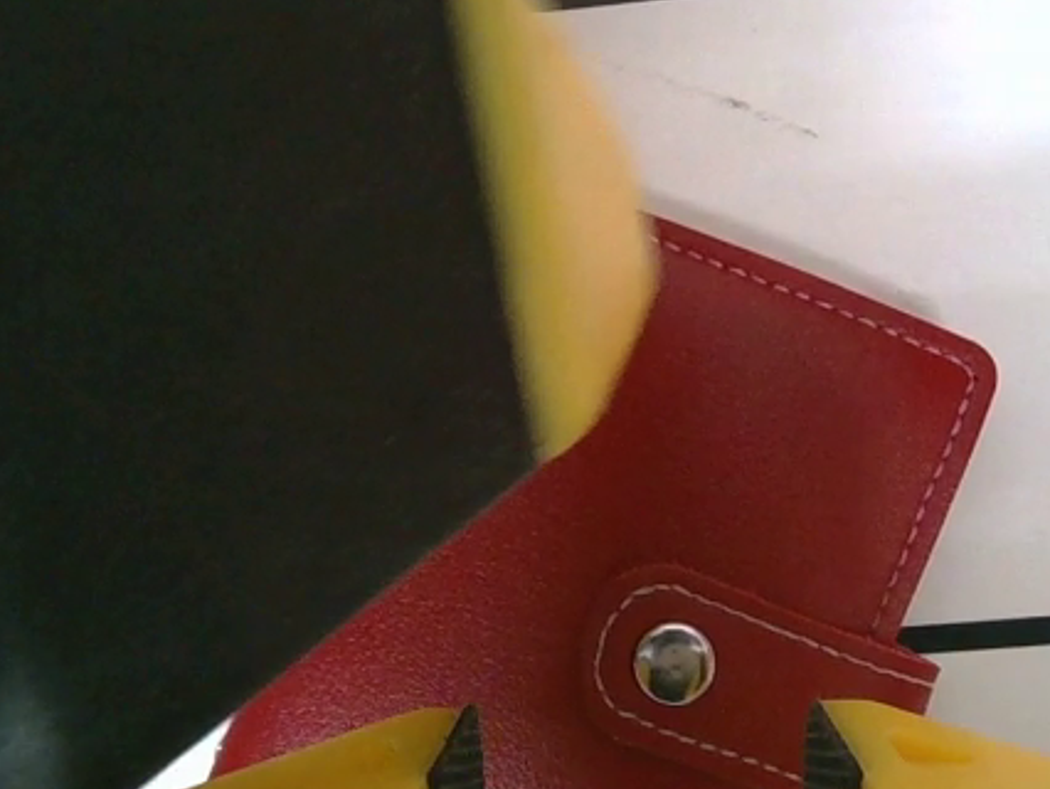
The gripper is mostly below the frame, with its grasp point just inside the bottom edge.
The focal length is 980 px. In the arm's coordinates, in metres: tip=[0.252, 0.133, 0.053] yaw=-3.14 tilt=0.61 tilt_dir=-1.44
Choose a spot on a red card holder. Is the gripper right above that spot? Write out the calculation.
Red card holder: at (755, 496)
Going straight down, the gripper lands at: (659, 708)
Gap right in the image ≈ 0.012 m
Gap up in the image ≈ 0.025 m
Image right, in the arm's axes = (cos(yaw), sin(yaw)) = (cos(-3.14), sin(-3.14)) = (-1.000, -0.002)
Image up, in the arm's axes = (-sin(yaw), cos(yaw)) = (0.002, -1.000)
Move = gap right × image right + gap up × image up = 0.012 × (-1.000, -0.002) + 0.025 × (0.002, -1.000) = (-0.012, -0.025) m
New position = tip + move = (0.252, 0.133) + (-0.012, -0.025) = (0.240, 0.108) m
Distance to move = √((-0.012)² + (-0.025)²) = 0.028 m
Lined up (within 0.02 m)? 0.028 ≥ 0.02, so no
